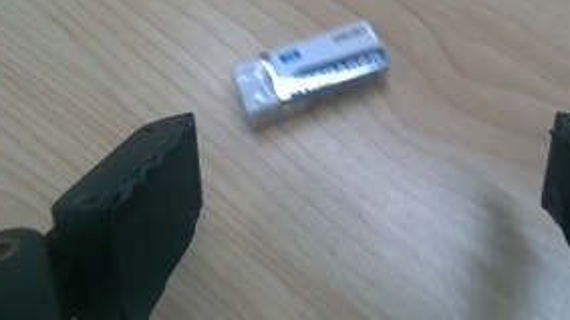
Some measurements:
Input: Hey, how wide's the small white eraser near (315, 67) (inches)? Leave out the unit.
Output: 0.7
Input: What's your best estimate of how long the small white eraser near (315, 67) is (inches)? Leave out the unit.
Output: 1.7
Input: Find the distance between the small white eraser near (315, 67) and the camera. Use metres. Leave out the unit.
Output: 0.126
